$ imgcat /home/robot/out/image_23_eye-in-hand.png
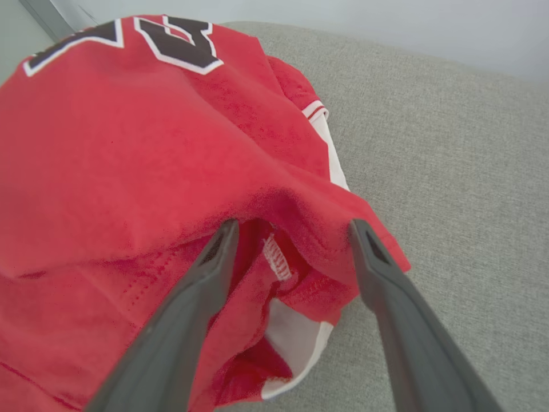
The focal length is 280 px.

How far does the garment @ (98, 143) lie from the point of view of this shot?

103 millimetres.

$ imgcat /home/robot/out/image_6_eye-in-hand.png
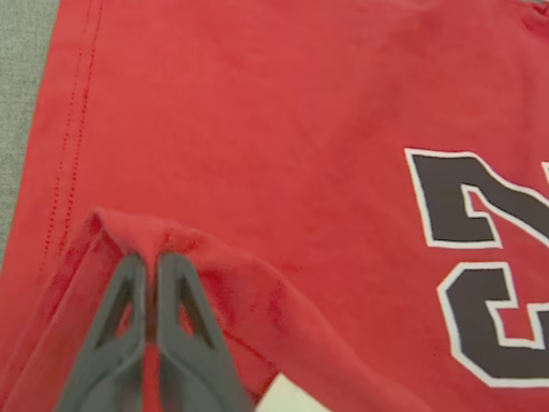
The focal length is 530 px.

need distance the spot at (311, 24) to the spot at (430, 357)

140 millimetres.

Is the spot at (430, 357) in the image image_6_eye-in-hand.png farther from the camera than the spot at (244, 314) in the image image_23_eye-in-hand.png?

Yes.

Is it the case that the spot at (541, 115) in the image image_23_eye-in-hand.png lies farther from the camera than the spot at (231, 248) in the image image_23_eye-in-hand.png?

Yes.

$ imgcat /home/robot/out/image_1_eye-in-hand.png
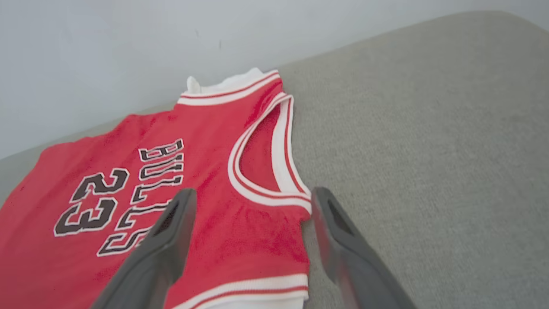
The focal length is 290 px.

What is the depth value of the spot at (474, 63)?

327 millimetres.

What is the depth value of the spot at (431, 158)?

251 millimetres.

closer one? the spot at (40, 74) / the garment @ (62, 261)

The garment @ (62, 261).

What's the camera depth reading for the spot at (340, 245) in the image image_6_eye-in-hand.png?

179 millimetres.

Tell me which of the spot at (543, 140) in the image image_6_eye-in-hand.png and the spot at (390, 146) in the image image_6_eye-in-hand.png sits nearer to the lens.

The spot at (390, 146) in the image image_6_eye-in-hand.png.

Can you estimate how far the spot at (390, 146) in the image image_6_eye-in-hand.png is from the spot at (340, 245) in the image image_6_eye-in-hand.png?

52 millimetres.

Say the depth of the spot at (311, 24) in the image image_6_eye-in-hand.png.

232 millimetres.

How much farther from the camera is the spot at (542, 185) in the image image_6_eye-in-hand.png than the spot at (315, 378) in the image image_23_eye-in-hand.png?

83 millimetres.

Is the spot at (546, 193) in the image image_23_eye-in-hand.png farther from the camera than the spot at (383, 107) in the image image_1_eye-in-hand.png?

No.

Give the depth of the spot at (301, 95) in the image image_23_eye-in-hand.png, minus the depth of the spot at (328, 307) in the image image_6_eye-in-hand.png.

35 millimetres.

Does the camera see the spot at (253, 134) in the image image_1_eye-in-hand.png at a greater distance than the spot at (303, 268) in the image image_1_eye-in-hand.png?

Yes.

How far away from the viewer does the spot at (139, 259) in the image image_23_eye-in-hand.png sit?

106 millimetres.

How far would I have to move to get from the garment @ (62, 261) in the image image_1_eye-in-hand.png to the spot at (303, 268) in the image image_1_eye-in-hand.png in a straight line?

244 millimetres.

